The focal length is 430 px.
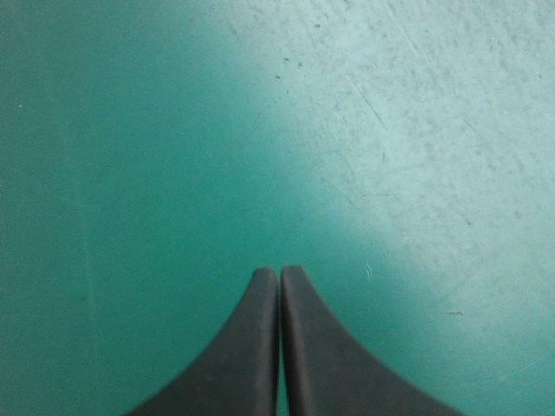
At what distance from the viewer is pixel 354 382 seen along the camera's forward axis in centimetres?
6.6

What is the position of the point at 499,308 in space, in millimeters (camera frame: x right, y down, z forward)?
(122, 66, 234)

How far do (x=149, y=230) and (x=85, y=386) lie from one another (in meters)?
0.108

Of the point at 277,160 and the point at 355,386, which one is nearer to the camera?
the point at 355,386

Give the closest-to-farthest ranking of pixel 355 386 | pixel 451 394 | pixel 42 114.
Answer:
1. pixel 355 386
2. pixel 451 394
3. pixel 42 114

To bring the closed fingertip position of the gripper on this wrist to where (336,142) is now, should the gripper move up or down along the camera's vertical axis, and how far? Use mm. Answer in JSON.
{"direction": "up", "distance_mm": 59}

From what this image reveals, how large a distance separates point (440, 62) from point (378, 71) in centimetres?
3.6

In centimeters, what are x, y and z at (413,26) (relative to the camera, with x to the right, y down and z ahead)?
(8.6, -9.9, 26.8)

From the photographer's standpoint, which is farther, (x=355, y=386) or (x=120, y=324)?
(x=120, y=324)

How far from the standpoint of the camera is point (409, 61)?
26.5 centimetres

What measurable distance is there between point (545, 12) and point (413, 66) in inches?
3.09

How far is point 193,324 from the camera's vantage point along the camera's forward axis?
0.271 m

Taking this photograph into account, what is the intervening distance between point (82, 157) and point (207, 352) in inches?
10.56

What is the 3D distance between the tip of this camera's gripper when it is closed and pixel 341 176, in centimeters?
15.4

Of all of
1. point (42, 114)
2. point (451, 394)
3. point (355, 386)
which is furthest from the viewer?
point (42, 114)

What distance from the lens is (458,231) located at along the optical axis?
244mm

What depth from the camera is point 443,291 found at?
9.49 inches

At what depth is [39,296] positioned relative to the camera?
30.0 centimetres

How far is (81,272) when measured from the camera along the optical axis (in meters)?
0.296

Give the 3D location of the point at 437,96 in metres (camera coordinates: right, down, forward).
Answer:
(0.098, -0.054, 0.258)

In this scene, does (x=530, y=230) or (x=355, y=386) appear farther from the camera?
(x=530, y=230)

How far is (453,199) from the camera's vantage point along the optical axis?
0.811 ft

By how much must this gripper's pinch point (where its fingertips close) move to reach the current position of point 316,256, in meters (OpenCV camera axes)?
(0.024, 0.011, 0.140)

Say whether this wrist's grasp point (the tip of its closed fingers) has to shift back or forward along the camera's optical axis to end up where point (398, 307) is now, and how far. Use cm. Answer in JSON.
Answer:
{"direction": "forward", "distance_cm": 12.5}

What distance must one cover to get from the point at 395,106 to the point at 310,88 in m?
0.054

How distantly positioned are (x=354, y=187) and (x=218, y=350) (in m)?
0.195

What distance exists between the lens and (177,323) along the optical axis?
0.274m
